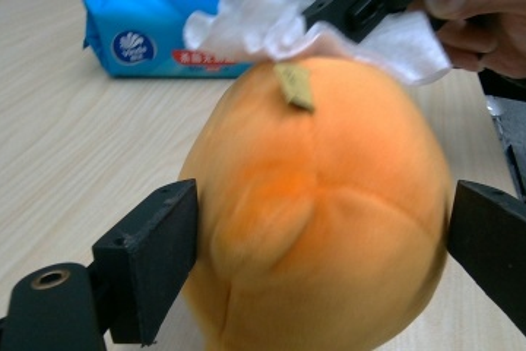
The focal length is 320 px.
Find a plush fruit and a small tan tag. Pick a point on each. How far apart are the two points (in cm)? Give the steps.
Plush fruit: at (316, 212), depth ≈ 7.5 cm
Small tan tag: at (294, 85), depth ≈ 8.1 cm
Difference across the image ≈ 3.2 cm
Depth difference = 8.1 − 7.5 = 0.6 cm
Total distance = √(difference across the image² + depth difference²) = √(3.2² + 0.6²) = 3.3 cm
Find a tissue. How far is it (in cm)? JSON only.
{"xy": [309, 34], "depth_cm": 11.1}
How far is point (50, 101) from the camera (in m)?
0.261
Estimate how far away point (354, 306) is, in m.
0.077
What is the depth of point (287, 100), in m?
0.082
